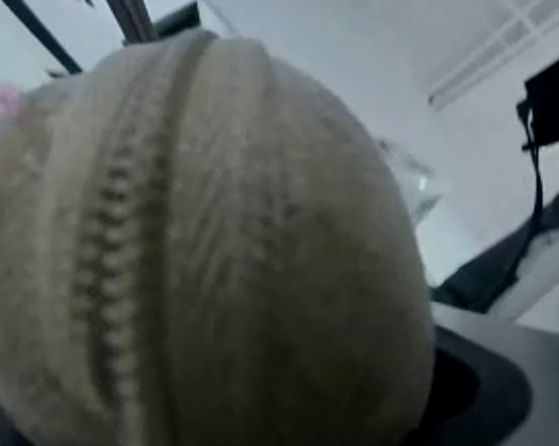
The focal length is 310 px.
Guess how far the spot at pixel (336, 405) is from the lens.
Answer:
7.3 centimetres
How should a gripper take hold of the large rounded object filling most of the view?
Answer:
Open the gripper wide and close it gently around the object's sides, avoiding a hard squeeze.
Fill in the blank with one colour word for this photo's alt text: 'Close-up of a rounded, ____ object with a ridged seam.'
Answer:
Beige
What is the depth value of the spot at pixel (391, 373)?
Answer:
7.7 centimetres
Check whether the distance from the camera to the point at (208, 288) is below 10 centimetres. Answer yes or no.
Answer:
yes
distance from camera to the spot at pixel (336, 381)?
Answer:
7.2 centimetres
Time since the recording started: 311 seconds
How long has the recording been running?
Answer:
311 seconds
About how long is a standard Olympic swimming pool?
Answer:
50 metres
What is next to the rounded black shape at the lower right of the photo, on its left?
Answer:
The big beige object with a ridged seam is next to it.
